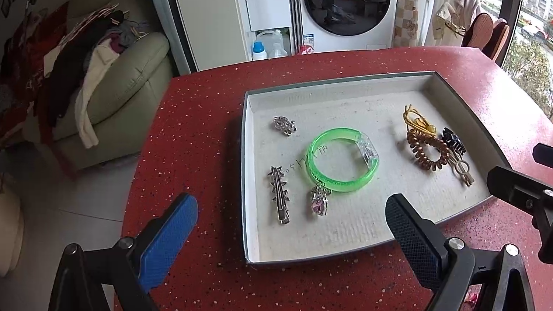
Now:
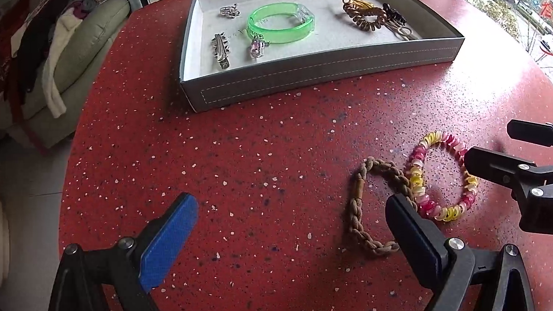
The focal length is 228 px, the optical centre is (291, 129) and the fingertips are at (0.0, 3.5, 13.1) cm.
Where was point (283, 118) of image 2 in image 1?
[340, 287]
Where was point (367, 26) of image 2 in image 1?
[429, 165]
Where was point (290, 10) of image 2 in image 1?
[351, 137]
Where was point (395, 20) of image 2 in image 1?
[454, 149]
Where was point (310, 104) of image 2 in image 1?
[365, 273]
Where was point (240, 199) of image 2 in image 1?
out of view
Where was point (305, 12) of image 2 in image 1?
[368, 148]
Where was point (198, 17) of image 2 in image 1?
[249, 128]
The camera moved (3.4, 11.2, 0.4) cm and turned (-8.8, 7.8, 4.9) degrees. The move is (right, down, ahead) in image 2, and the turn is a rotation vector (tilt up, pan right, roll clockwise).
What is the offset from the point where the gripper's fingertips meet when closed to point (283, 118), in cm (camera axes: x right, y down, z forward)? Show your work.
Same point in image 1: (340, 287)
Lens distortion: too large to triangulate
Depth by eye ≈ 17.1 cm
Right of the camera = (x - centre x) * depth / focal length = (283 - 291) * 17.1 / 228 = -0.6 cm
Down from the camera = (y - centre y) * depth / focal length = (118 - 129) * 17.1 / 228 = -0.8 cm
Offset = (right, down, depth) - fingertips = (-0.6, -0.8, 17.1) - (0.0, 3.5, 13.1) = (-0.6, -4.3, 4.0) cm
Between the fingers? no
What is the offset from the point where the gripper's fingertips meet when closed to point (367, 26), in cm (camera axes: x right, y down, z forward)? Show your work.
Same point in image 1: (429, 165)
Lens distortion: too large to triangulate
Depth by eye ≈ 23.1 cm
Right of the camera ≈ 8.7 cm
Down from the camera ≈ -11.7 cm
Offset = (right, down, depth) - fingertips = (8.7, -11.7, 23.1) - (0.0, 3.5, 13.1) = (8.7, -15.2, 10.0) cm
Between the fingers? no
